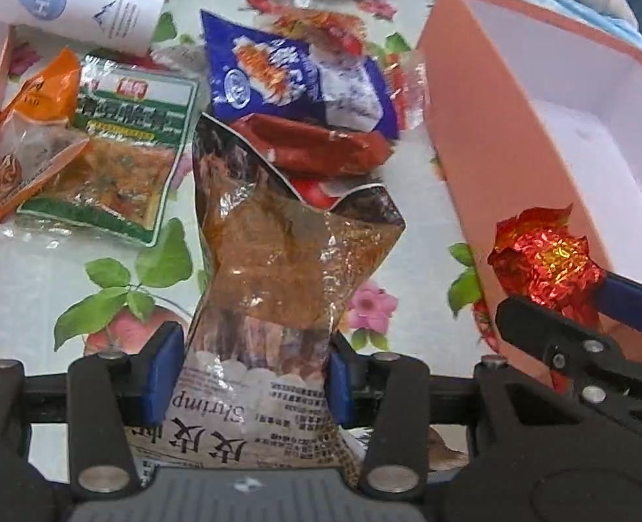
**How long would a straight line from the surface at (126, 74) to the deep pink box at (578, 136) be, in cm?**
They're about 49.1 cm apart.

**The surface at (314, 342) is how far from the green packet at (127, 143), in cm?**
Around 25.5 cm, point to point.

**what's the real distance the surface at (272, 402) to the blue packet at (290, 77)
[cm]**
Around 30.1 cm.

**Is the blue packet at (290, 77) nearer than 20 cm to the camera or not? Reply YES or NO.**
NO

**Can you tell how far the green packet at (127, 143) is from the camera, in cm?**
32.3 cm.

